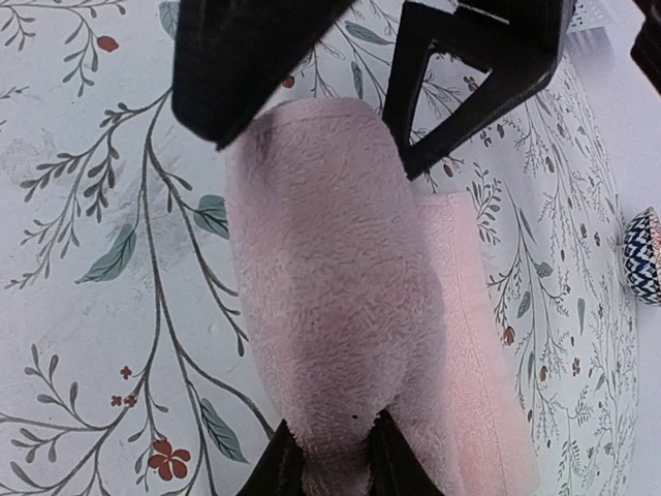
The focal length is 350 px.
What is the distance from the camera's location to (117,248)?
0.339 ft

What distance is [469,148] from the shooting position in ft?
0.66

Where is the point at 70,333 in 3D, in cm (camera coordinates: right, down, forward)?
(-8.5, 2.9, 9.0)

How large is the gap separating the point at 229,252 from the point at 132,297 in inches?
1.50

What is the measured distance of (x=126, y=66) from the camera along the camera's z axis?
0.374 ft

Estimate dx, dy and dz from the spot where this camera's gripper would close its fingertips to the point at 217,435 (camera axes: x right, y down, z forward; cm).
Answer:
(-4.1, 1.4, 1.3)

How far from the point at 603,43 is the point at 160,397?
633mm

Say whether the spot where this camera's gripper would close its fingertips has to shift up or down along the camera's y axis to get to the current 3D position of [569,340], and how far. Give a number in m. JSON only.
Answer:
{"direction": "down", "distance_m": 0.022}

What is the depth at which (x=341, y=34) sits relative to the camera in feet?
0.56

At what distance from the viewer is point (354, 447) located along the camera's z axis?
7.4cm

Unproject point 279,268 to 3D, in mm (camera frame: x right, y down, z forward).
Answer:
(-12, 5, 82)

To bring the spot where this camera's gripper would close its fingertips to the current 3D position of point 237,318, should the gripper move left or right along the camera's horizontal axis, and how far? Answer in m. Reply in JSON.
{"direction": "left", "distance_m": 0.035}

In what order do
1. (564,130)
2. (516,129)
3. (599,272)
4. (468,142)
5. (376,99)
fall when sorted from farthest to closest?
(564,130), (599,272), (516,129), (468,142), (376,99)

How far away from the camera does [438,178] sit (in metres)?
0.18

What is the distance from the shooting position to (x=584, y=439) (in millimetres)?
224

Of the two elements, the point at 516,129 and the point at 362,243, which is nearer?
the point at 362,243

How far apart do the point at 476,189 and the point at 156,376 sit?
190mm

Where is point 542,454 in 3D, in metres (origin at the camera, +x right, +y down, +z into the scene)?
(0.151, 0.149, 0.190)

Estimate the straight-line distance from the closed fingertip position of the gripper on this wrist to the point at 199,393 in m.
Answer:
0.05

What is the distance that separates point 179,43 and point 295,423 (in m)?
0.08

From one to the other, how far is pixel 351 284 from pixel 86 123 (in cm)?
11.3

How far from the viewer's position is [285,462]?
0.07 metres

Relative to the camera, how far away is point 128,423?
93mm

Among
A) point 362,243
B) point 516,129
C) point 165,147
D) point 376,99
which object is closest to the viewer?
point 362,243

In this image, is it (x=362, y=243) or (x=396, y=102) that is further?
(x=396, y=102)
